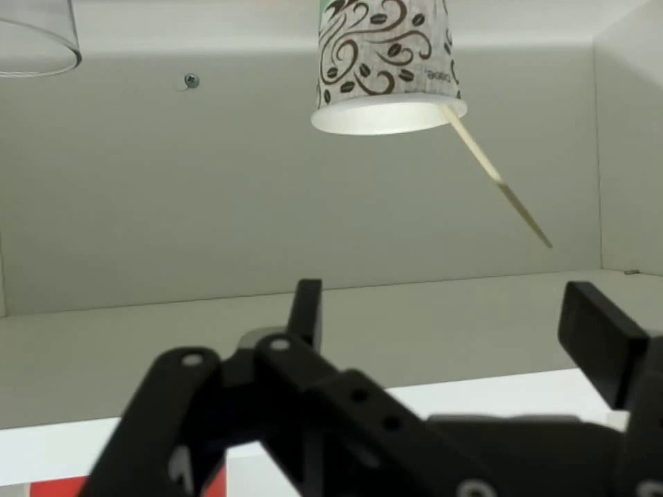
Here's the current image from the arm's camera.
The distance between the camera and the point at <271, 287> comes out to 47.4 centimetres.
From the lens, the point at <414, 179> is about 48.3 centimetres away.
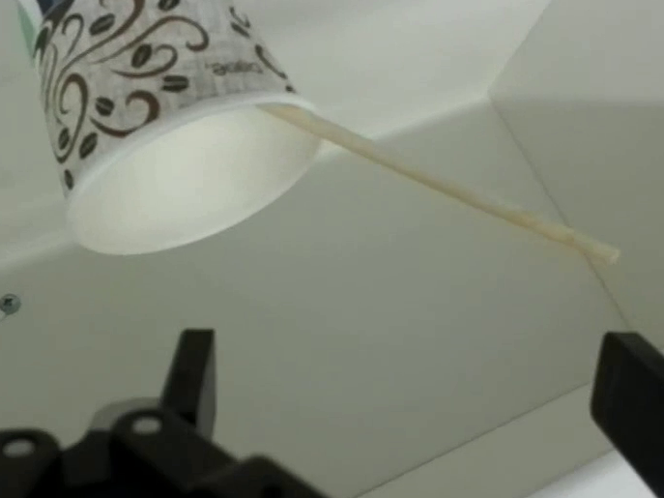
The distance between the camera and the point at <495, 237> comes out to 53.0 centimetres.
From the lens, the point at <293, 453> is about 43.7 centimetres away.
